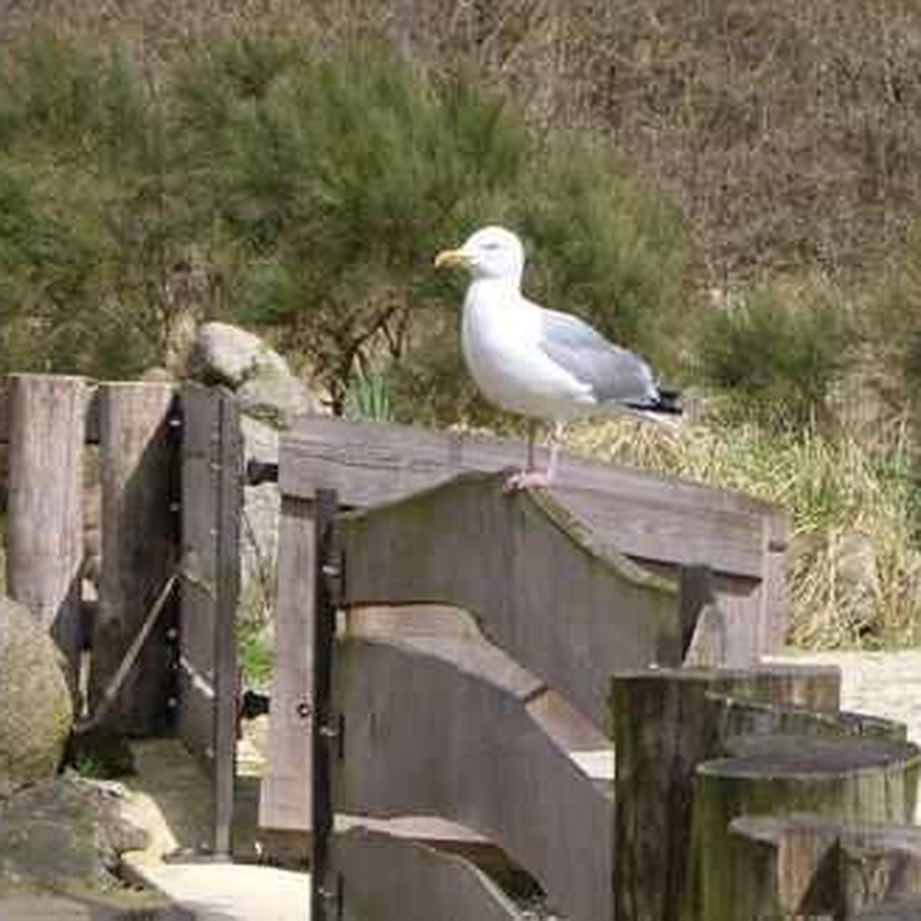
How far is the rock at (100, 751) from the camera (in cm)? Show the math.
Edge pixels: (64, 757), (135, 757)
Actual span ≈ 23.4 cm
Apparent span = 135 − 64 = 71 px
Focal length ≈ 5040 px
Distance from the camera = focal length × actual span / apparent span = 5040 × 23.4 / 71 = 1661.1 cm
